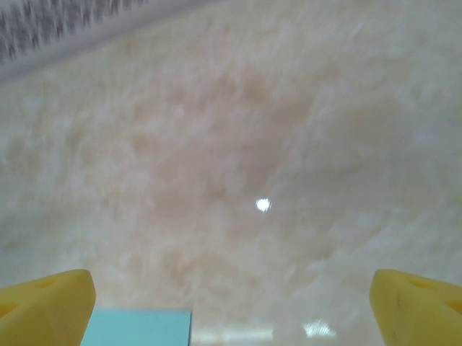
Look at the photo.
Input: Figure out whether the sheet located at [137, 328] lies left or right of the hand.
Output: Left.
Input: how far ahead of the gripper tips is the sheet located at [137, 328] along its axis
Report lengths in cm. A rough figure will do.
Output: Looks like 11 cm.
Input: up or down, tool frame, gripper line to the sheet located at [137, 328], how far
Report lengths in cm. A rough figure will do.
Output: That's 17 cm down, gripper frame.
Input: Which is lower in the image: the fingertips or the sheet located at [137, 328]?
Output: The sheet located at [137, 328] is lower in the image.
